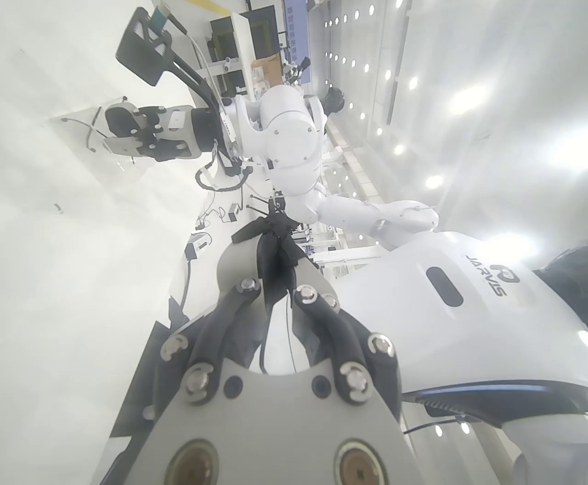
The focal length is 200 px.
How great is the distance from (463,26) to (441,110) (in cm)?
110.8

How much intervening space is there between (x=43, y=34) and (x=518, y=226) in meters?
4.855

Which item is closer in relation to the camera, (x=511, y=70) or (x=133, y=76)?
(x=133, y=76)

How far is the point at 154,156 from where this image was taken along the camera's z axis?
29.0 centimetres

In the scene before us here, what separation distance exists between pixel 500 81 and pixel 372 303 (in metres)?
4.611

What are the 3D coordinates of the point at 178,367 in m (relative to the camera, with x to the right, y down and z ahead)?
(-0.034, 0.041, 0.067)

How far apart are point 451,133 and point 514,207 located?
1625 millimetres

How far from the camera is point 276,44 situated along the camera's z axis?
2.458m

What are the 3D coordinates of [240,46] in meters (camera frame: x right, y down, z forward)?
(-0.325, -1.478, 1.561)

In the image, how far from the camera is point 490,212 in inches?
135.71

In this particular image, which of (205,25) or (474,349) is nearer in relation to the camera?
(474,349)

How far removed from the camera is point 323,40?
5.551 metres

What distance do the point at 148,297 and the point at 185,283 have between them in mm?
1286

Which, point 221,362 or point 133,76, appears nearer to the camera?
point 221,362

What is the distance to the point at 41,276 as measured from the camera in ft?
0.706

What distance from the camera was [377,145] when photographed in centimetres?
541.9

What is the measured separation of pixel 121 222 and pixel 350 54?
24.274ft

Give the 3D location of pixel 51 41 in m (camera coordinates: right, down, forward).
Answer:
(-0.290, -0.250, 0.256)

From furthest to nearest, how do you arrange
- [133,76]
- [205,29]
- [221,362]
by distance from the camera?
[205,29]
[133,76]
[221,362]

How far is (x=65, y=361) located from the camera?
22.4 cm

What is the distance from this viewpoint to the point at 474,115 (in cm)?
333.5

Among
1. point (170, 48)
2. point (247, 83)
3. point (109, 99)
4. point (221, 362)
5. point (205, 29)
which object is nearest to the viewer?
point (221, 362)

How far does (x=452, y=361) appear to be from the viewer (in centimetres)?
27.9
